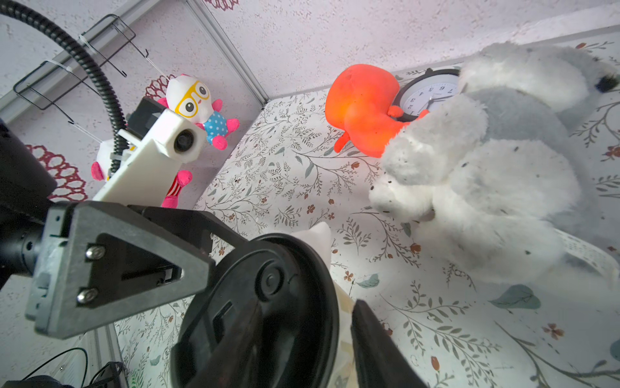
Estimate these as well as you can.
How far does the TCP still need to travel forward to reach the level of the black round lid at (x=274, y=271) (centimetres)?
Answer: It's 2 centimetres.
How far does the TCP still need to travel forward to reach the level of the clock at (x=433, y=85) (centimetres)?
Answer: It's 32 centimetres.
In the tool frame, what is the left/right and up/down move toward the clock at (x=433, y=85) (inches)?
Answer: Move 8 inches right and 3 inches up.
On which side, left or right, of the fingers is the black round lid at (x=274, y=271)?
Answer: Should be left.
